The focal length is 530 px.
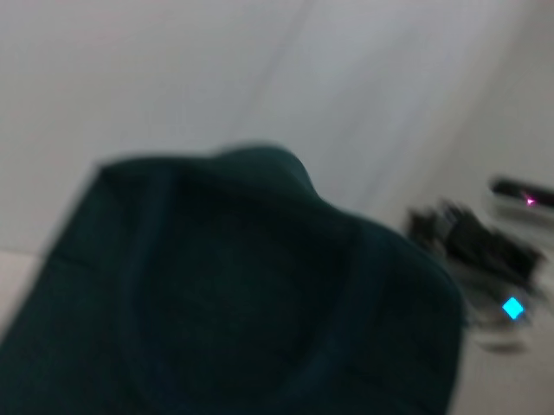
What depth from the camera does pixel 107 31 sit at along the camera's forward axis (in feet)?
1.621

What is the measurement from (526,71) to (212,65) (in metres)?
1.351

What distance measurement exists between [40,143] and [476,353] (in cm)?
142.4

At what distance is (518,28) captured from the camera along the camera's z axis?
1.570m

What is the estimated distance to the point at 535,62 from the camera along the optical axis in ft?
5.367

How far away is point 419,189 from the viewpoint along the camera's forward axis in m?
1.640

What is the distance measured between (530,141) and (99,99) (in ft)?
4.736

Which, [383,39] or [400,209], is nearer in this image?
[383,39]

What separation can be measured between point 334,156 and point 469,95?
2.315 feet

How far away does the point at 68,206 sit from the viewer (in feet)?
1.854

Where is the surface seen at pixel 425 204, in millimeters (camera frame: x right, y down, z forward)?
(487, -17, 1677)

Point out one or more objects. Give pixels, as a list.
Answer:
- blurred blue bag (242, 294)

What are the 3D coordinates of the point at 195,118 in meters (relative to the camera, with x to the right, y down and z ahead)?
(-0.094, -0.113, 0.648)

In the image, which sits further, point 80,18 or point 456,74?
point 456,74

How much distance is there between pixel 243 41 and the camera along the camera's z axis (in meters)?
0.646

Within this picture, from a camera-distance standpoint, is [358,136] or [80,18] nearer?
[80,18]

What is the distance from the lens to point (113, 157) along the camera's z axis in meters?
0.578

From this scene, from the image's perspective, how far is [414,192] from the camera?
1.608m
